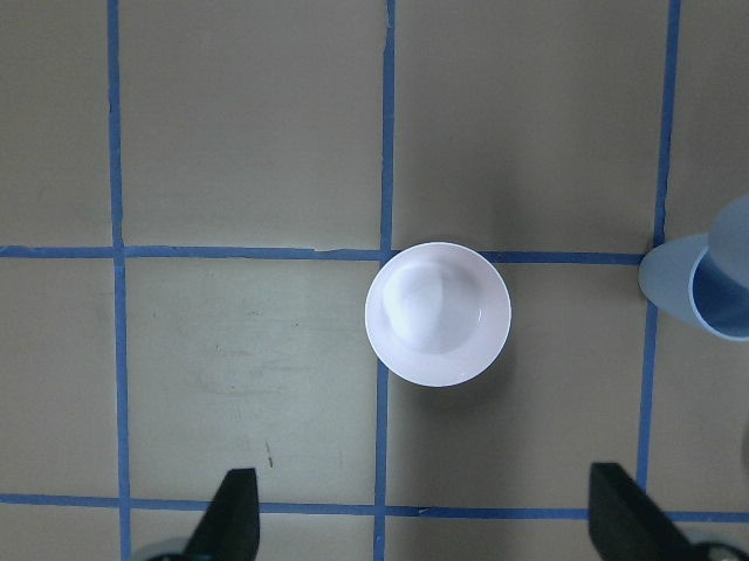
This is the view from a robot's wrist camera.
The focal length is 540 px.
Input: How far must you still advance to be level with the blue cup at column 682, row 279?
Output: 0.24 m
Input: what's the side-to-side gap from the fingers to the blue cup at column 682, row 279
Output: right 0.21 m
